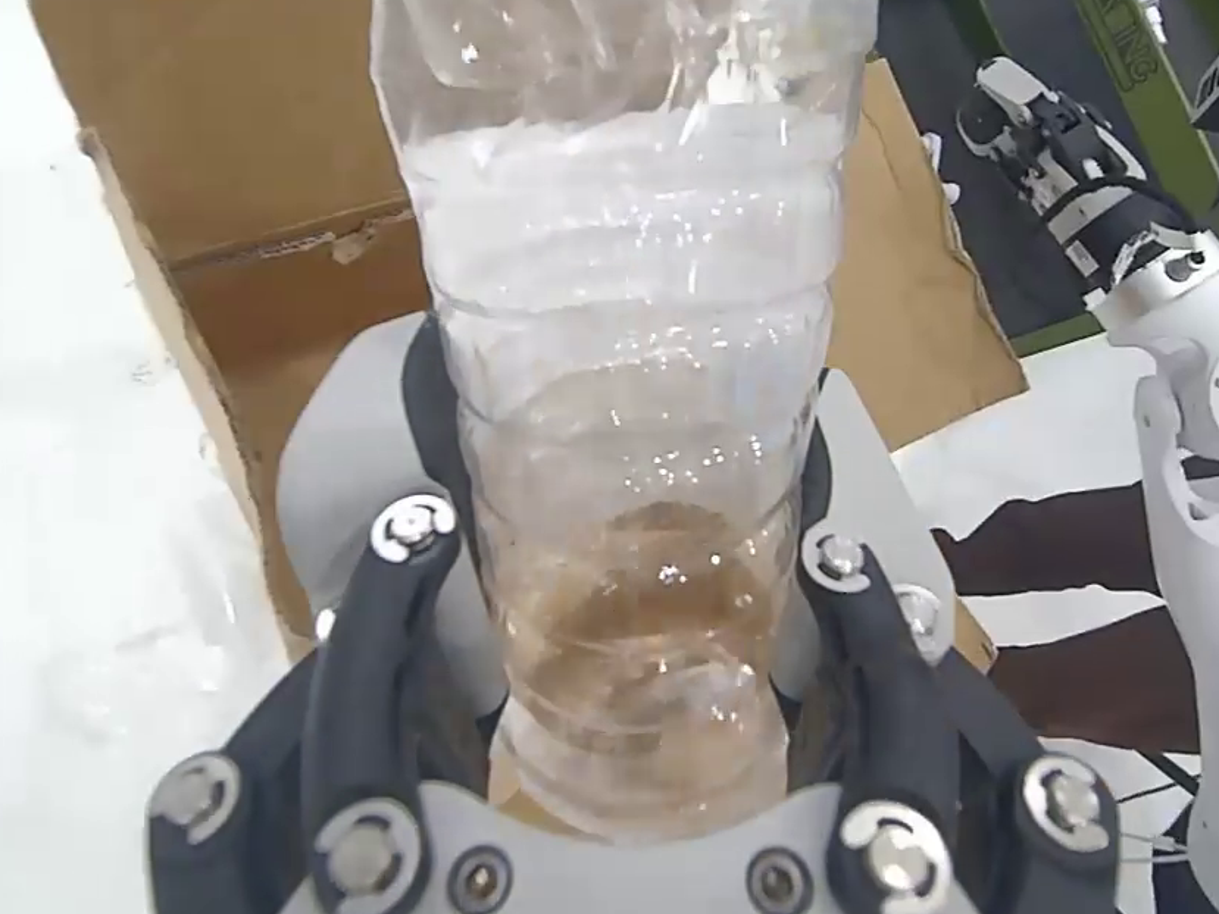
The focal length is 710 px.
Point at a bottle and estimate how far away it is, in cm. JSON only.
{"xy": [619, 43], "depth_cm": 7.8}
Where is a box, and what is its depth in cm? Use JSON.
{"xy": [221, 91], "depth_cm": 24.2}
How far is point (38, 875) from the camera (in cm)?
33.4
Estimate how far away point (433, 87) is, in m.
0.08
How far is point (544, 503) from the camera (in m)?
0.10
